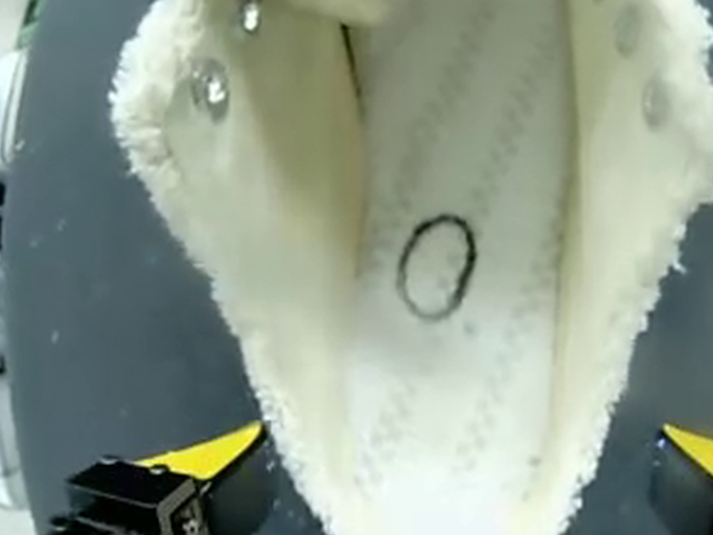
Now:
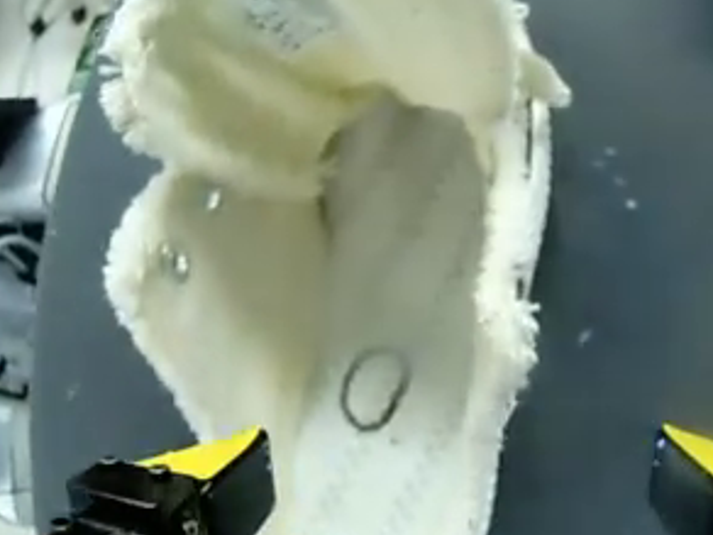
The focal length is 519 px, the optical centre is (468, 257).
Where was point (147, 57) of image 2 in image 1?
out of view
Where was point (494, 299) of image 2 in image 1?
[690, 79]
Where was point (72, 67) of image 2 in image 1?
[18, 24]
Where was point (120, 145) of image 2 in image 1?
[93, 38]
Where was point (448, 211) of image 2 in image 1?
[501, 62]
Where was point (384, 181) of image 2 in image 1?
[423, 34]
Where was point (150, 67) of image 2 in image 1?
out of view
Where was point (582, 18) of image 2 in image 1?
out of view
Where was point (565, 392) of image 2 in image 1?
hidden
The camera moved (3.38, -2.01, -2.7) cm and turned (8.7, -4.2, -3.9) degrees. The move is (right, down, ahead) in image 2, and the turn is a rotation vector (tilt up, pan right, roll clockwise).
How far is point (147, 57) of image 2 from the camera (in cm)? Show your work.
In image 1: out of view, so can't triangulate
Estimated depth ≈ 8.5 cm
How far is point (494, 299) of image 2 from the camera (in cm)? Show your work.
In image 1: (690, 79)
Lens distortion: too large to triangulate
Estimated depth ≈ 9.5 cm
